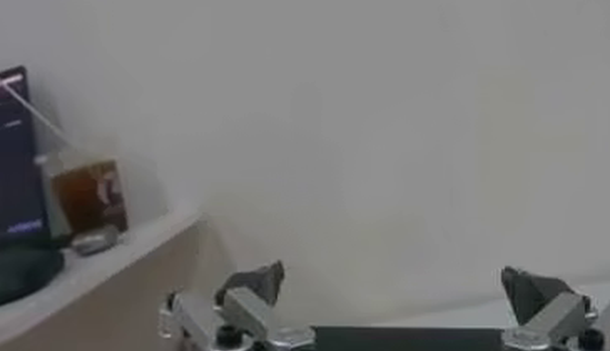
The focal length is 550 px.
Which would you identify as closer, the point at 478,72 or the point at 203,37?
the point at 478,72

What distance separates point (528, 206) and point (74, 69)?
2.155 feet

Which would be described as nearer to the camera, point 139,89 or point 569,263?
point 569,263

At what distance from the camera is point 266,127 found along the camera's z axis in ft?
2.453

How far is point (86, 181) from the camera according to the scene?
732 mm

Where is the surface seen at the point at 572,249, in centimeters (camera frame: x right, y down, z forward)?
(33.0, 9.2, 64.8)

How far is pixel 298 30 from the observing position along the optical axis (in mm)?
709

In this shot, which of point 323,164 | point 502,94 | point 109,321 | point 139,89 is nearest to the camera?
point 502,94

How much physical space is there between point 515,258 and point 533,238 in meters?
0.034

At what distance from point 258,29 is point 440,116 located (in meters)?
0.264

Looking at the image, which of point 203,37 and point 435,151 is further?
point 203,37

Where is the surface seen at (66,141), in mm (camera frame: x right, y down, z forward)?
(-344, -52, 845)

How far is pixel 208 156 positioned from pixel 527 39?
44.9 centimetres

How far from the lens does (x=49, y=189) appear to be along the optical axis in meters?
0.807

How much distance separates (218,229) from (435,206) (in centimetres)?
30.8

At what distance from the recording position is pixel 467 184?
67.5 cm

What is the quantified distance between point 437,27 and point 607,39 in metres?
0.200

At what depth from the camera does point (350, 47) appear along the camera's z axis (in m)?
0.691

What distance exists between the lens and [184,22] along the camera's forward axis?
0.757 meters

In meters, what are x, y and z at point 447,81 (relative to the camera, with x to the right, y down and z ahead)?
(0.176, -0.117, 0.660)

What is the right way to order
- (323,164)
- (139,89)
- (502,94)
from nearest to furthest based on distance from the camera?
(502,94) < (323,164) < (139,89)

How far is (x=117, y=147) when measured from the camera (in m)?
0.827

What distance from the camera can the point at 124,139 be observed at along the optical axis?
0.822 metres
